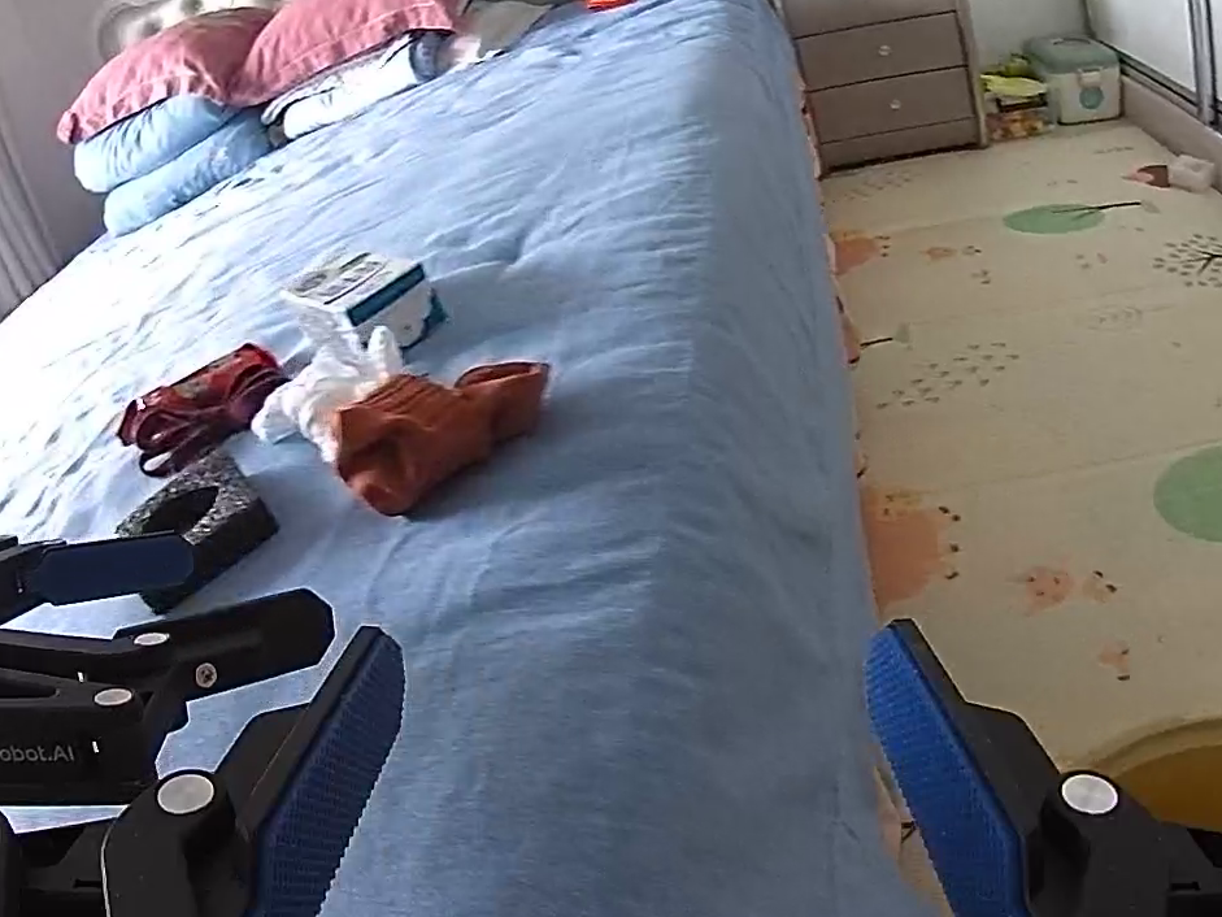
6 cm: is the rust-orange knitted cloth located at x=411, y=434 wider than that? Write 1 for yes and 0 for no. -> 0
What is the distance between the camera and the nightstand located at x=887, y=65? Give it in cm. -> around 158.3 cm
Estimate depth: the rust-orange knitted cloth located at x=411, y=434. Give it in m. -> around 0.268 m
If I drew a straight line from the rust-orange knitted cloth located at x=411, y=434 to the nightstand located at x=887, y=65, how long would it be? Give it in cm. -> around 168.3 cm
